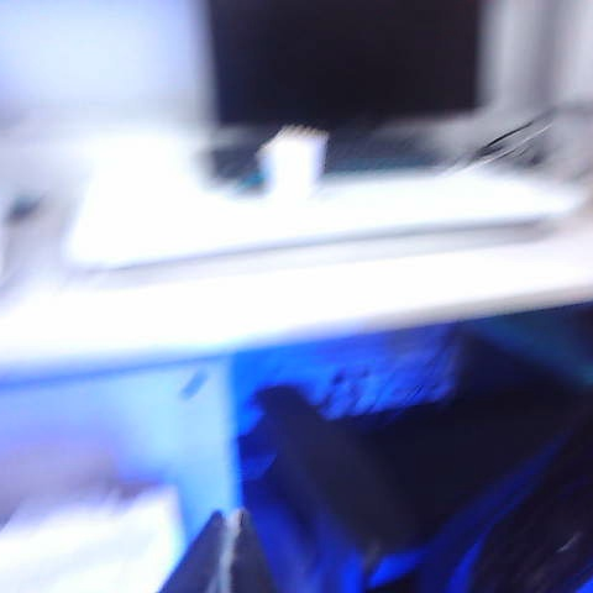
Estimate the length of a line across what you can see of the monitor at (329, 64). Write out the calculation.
Real size ≈ 50.8 cm
Edge pixels: (214, 64), (477, 64)
Size in the image = 477 - 214 = 263 px
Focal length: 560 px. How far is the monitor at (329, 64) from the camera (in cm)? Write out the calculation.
Distance = focal length * real size / size in the image = 560 * 50.8 / 263 = 108.2 cm
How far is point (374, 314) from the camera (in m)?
0.651
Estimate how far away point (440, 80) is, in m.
1.105
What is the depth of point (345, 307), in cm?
66.5
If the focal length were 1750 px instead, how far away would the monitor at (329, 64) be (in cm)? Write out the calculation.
Distance = focal length * real size / size in the image = 1750 * 50.8 / 263 = 338.0 cm
